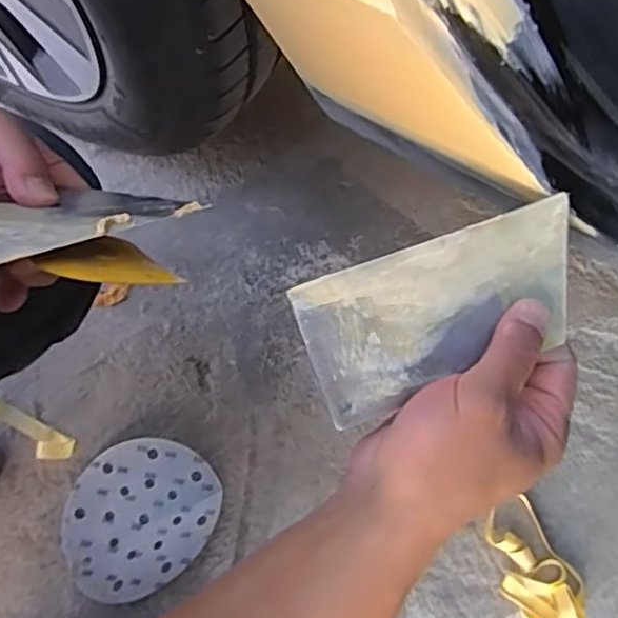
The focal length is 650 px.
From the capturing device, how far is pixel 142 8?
37.8 centimetres

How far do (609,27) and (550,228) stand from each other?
0.096 meters

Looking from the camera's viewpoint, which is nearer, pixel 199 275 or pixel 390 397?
pixel 390 397

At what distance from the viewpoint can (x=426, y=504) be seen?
27.8cm

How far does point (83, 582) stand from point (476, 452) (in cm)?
47.8

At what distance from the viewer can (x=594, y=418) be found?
23.71 inches

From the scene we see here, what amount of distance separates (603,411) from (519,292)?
358mm

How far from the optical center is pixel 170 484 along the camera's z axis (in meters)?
0.638

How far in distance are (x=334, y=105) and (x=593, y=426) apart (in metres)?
0.410

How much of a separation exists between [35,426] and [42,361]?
2.52 inches

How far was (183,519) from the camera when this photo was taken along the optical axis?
24.64 inches

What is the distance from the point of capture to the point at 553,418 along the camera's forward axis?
0.304 m

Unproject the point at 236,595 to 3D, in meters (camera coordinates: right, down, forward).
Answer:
(-0.029, 0.126, 0.299)

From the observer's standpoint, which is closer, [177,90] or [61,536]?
[177,90]

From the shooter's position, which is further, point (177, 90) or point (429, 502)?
point (177, 90)

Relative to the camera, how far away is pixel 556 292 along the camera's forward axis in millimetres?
314

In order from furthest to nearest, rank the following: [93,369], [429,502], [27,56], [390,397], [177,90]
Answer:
[93,369] > [27,56] > [177,90] > [390,397] > [429,502]

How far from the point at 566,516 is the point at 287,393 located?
28.6cm

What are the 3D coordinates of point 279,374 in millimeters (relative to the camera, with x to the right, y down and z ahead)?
(-23, 63, 652)

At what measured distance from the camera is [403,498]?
0.281m

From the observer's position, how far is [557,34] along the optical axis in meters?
0.252

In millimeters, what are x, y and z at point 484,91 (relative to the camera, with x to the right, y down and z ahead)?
(78, -95, 271)

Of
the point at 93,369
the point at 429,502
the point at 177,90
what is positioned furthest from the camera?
the point at 93,369
